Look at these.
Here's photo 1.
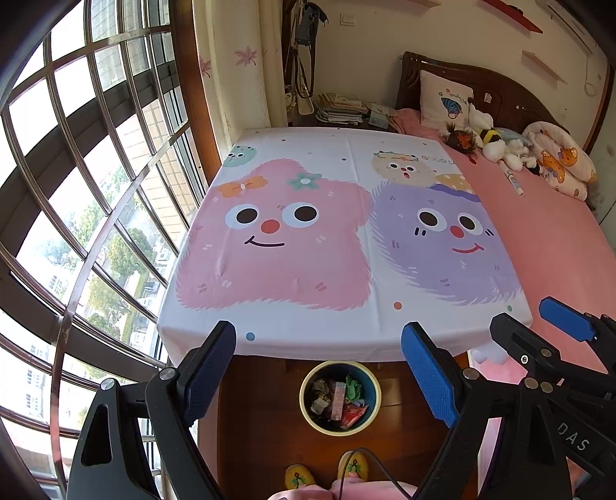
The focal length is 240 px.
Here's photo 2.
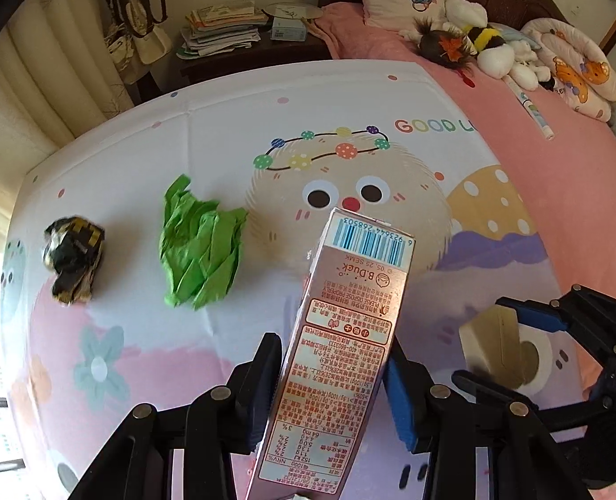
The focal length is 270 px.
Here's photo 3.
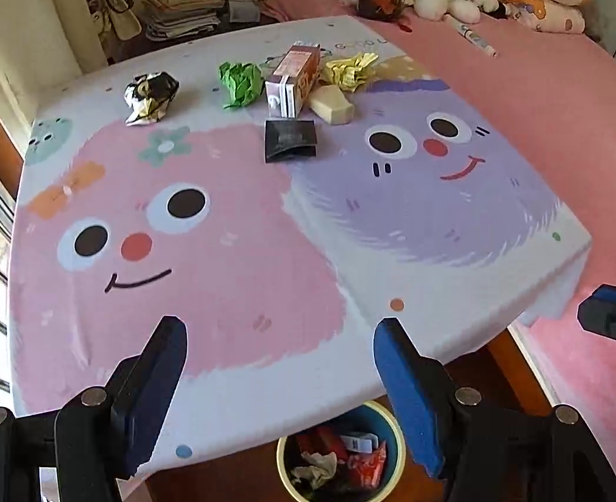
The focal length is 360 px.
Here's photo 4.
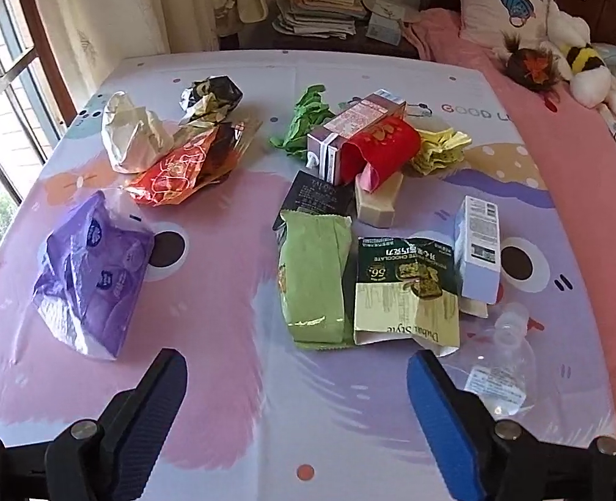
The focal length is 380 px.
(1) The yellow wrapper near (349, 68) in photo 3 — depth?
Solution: 0.464m
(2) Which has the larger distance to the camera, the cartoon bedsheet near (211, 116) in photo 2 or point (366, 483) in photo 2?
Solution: the cartoon bedsheet near (211, 116) in photo 2
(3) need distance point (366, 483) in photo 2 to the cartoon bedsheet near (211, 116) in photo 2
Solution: 0.359m
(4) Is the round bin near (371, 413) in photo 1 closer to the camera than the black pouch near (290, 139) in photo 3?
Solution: nope
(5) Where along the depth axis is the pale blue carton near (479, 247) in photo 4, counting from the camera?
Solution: 0.305m
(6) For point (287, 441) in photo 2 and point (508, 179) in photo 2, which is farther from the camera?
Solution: point (508, 179) in photo 2
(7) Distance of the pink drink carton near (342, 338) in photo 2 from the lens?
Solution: 0.091m
